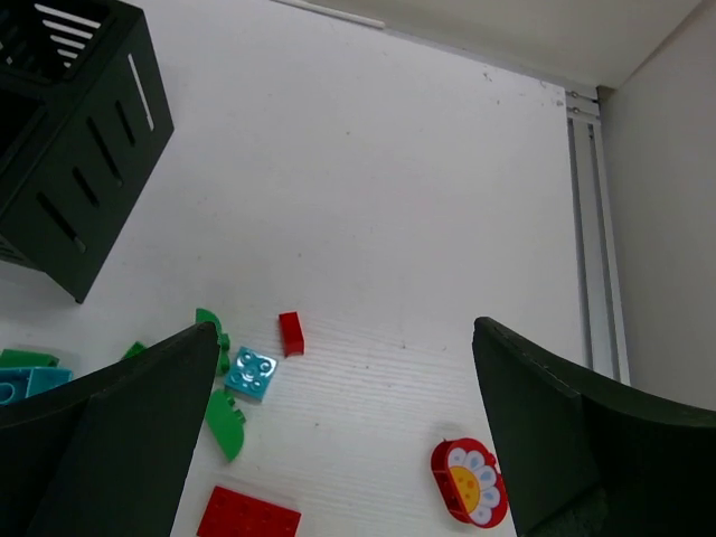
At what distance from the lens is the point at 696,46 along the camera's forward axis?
0.485m

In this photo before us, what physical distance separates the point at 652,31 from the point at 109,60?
0.596 meters

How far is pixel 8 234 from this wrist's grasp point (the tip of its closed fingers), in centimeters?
21.8

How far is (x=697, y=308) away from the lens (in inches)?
16.07

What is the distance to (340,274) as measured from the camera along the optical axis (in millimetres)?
403

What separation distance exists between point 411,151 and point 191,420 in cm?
40.6

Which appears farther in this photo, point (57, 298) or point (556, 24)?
point (556, 24)

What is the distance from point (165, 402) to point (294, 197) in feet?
1.096

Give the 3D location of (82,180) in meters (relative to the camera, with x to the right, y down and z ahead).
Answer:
(-0.189, -0.062, 0.298)

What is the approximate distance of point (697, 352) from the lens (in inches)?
15.65

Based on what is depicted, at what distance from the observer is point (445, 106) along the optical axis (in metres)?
0.516

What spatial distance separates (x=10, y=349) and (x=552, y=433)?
1.253ft

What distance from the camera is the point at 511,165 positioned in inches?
19.71

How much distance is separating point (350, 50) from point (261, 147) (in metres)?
0.182

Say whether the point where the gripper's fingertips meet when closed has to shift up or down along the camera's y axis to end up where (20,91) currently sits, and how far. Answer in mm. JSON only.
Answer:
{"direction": "up", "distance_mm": 129}

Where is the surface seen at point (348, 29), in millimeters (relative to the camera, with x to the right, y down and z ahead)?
(-14, -295, 536)

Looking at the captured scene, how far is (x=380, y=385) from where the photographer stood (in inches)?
14.60

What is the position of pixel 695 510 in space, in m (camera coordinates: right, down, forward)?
(0.042, 0.030, 0.055)

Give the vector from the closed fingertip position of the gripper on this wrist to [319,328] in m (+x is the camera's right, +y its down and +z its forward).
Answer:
(-0.030, 0.029, 0.230)

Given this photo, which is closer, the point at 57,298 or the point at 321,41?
the point at 57,298

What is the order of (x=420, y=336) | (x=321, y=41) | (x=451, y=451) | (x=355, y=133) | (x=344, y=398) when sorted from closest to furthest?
(x=451, y=451), (x=344, y=398), (x=420, y=336), (x=355, y=133), (x=321, y=41)

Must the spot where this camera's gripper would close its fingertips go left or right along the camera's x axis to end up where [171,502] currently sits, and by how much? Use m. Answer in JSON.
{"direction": "left", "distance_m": 0.043}

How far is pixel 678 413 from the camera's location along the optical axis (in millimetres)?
68

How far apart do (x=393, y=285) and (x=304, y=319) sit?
8.8 cm

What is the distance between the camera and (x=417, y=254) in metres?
0.429

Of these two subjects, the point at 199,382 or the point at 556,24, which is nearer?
the point at 199,382

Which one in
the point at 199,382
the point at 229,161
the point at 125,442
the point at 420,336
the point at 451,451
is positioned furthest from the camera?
the point at 229,161
